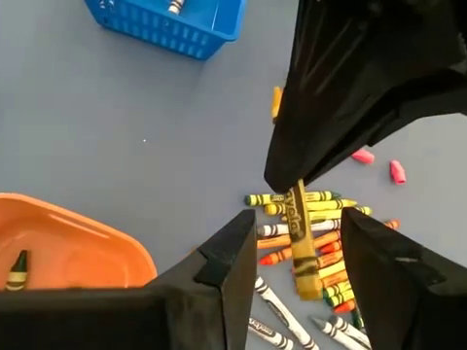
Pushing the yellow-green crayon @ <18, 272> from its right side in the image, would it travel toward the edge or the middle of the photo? the edge
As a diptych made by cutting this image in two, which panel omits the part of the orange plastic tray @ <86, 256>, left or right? right
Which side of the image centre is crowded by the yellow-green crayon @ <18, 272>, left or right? left
